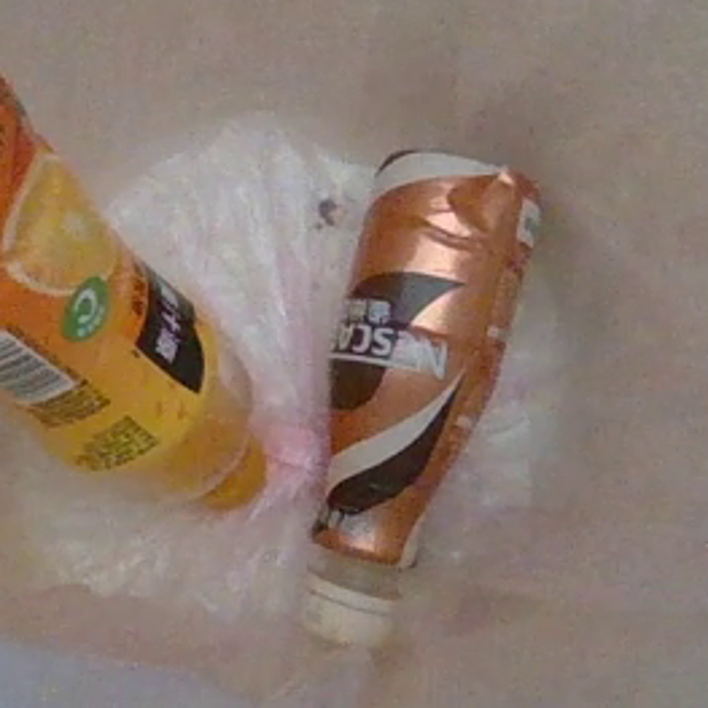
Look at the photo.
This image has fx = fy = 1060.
To find the orange bottle @ [4, 270] in the image after spotting the copper-brown bottle @ [407, 367], should I look left or right?
left
Would the orange bottle @ [4, 270] mostly fit inside a crop of the image's left half?
yes
